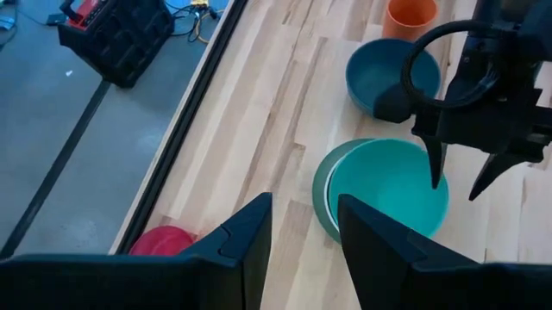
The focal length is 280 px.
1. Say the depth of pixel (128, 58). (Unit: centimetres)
149.6 cm, roughly.
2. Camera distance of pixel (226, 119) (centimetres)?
About 54.4 cm from the camera.
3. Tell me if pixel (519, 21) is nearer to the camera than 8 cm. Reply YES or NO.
NO.
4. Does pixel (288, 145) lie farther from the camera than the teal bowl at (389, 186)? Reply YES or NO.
YES.
